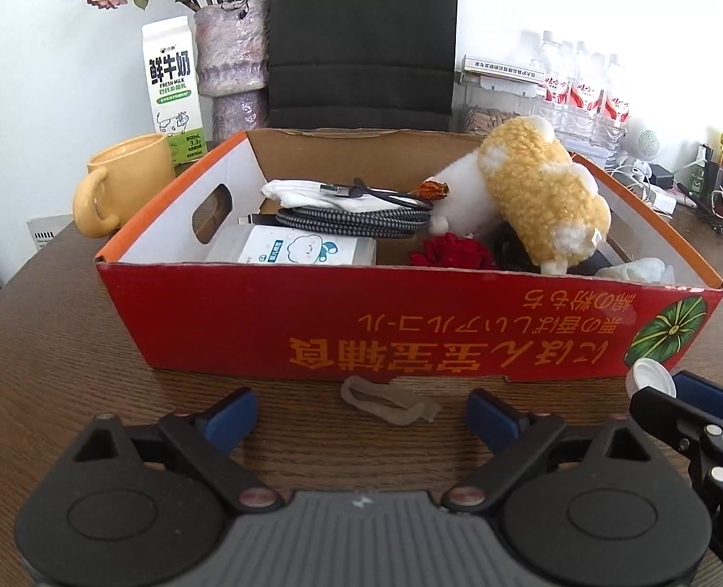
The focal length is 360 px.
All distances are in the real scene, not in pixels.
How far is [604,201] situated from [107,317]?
0.320 metres

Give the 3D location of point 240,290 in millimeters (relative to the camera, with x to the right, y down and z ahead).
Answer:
(-45, -1, 128)

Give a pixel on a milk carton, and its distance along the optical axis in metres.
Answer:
(172, 92), 0.393 metres

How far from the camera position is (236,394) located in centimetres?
12.6

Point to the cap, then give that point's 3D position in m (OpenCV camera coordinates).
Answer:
[649, 376], at (0.136, 0.038, 0.124)

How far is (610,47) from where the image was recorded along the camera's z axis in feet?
1.263

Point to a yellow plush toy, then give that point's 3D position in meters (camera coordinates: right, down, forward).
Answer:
(543,202), at (0.091, -0.047, 0.159)

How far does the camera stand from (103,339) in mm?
187

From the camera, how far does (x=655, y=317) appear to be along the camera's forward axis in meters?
0.132

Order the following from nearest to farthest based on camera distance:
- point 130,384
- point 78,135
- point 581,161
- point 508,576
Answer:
point 508,576
point 130,384
point 581,161
point 78,135

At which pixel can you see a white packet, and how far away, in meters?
(304, 246), 0.170 meters

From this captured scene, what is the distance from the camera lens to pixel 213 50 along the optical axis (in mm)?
389

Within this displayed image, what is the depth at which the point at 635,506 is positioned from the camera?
0.043 meters

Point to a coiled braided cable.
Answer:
(356, 218)

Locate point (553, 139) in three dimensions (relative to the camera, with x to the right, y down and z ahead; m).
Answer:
(0.117, -0.095, 0.181)

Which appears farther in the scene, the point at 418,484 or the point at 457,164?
the point at 457,164

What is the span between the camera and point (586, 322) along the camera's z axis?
0.442 feet

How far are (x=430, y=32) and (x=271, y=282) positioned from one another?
42.5 centimetres

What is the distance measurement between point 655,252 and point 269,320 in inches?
9.81

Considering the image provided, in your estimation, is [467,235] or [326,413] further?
[467,235]

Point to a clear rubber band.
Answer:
(390,399)

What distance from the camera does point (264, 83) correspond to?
441 mm

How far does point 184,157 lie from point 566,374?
0.535 metres
